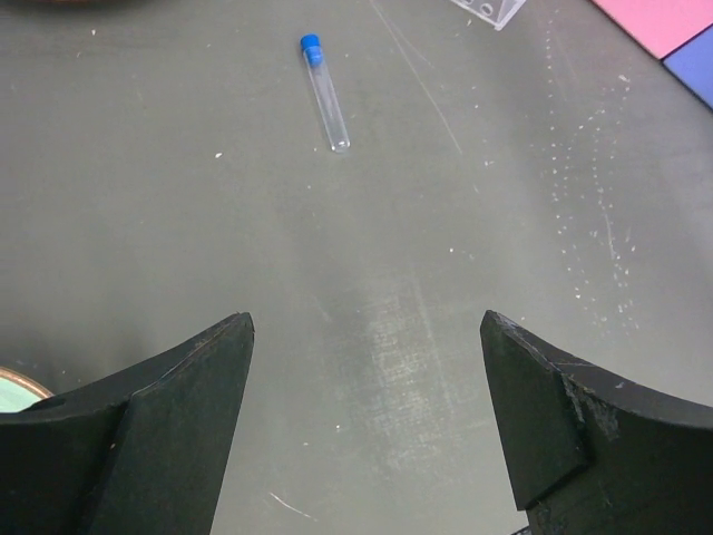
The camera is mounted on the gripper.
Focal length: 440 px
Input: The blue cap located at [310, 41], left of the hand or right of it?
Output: Left
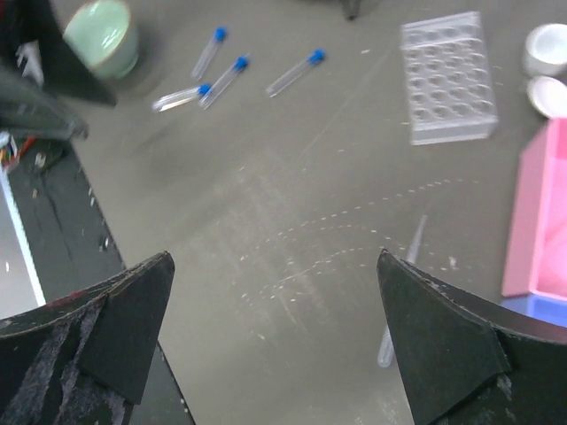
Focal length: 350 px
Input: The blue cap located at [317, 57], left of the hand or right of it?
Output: Right
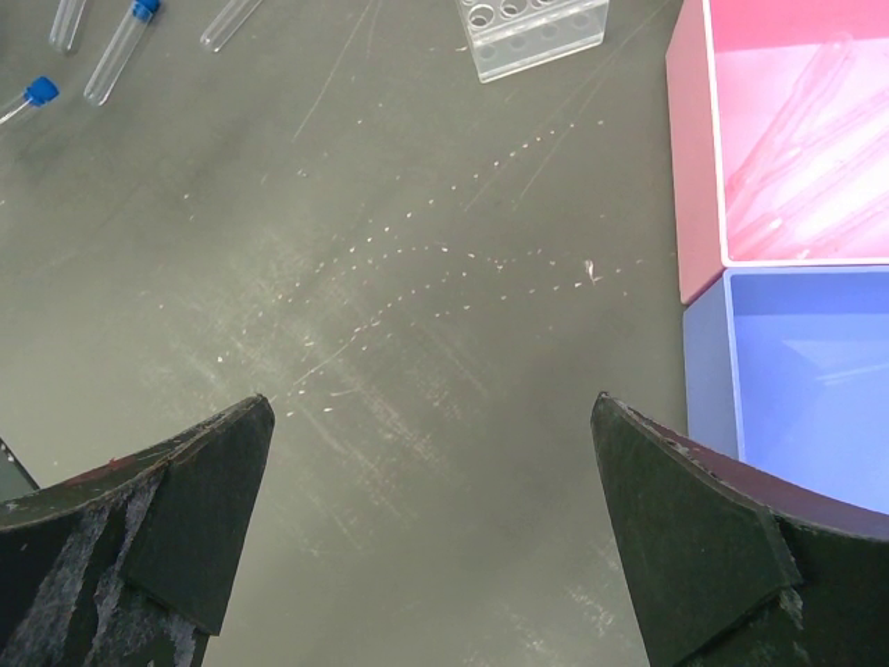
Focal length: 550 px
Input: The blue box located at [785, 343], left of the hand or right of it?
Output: Right
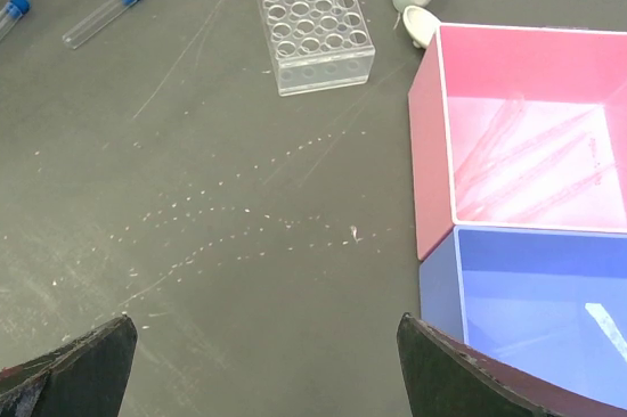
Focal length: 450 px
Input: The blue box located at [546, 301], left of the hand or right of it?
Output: Right
